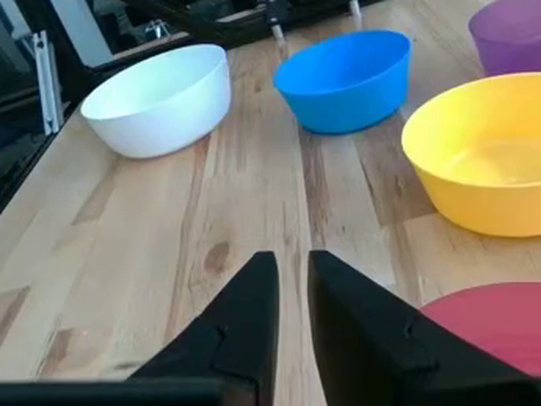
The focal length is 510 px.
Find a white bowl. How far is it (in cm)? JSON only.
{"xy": [168, 112], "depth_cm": 47.4}
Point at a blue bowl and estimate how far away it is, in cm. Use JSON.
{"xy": [322, 69], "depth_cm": 48.2}
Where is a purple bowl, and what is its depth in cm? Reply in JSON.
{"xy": [524, 46], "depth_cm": 37.0}
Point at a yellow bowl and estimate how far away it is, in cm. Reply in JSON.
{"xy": [516, 141], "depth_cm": 34.0}
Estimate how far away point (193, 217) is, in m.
0.40
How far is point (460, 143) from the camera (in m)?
0.35
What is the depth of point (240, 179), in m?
0.43
